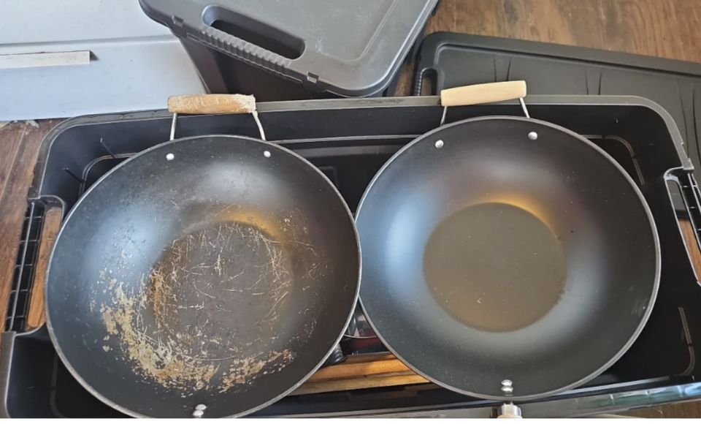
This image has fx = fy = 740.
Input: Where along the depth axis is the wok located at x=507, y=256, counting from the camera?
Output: 806 millimetres.
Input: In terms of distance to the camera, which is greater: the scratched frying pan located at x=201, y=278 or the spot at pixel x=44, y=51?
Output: The spot at pixel x=44, y=51.
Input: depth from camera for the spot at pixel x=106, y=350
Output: 739 millimetres.
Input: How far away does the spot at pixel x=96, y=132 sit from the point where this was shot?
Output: 769 millimetres.
